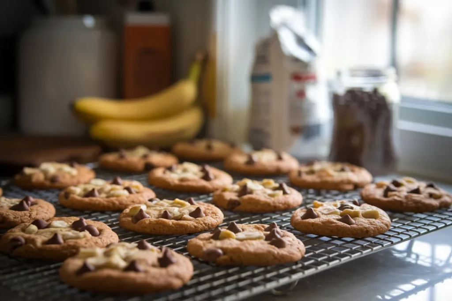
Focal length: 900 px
Hey, how wide's the glass jar seen at <366, 119>?
0.09m
Need to know how long the paper flour bag seen at <289, 90> is before moving on.
0.22m
What length does the bunch of ripe banana seen at <146, 114> have?
0.19m
Please estimate the real-world length of the glass jar seen at <366, 119>, taking its longest visible dimension.
0.14m
The yellow banana seen at <145, 104> — real length?
0.19m
What's the distance to the glass jar seen at <366, 119> from the camera position?
1.24m
Measure the width of the paper flour bag seen at <289, 90> from the image.
0.11m
